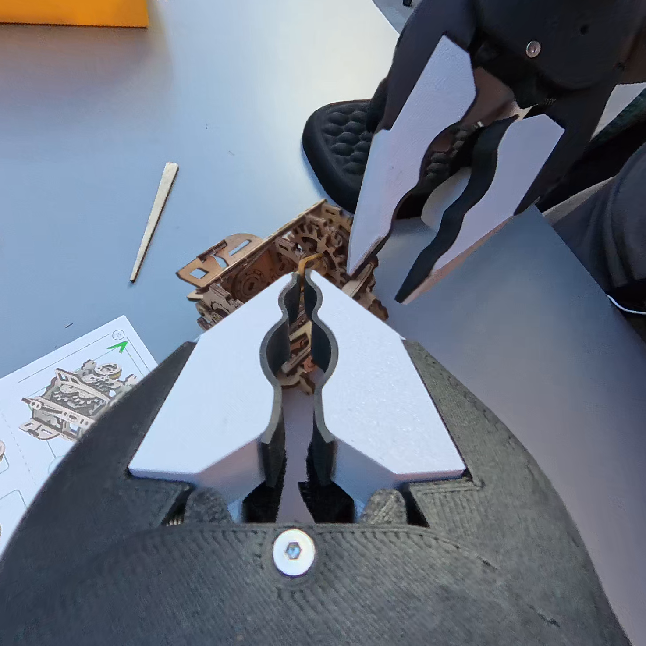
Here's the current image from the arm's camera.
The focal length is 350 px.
### Okay, the point at 497,80 versus the point at 83,493: which one's closer to the camera?
the point at 83,493

### Okay, the point at 173,372 versus the point at 582,297: which one's closer to the camera?
the point at 173,372

### Okay, the point at 46,50 versus the point at 158,259: which one's closer to the camera?
the point at 158,259

### I want to know how far the point at 607,405 is from the camera. Answer in centimeters. Don't use digits.
twenty-six centimetres

### The point at 582,297 from the point at 607,405, distance? Answer in centimeters. Don't use digits.
nine centimetres

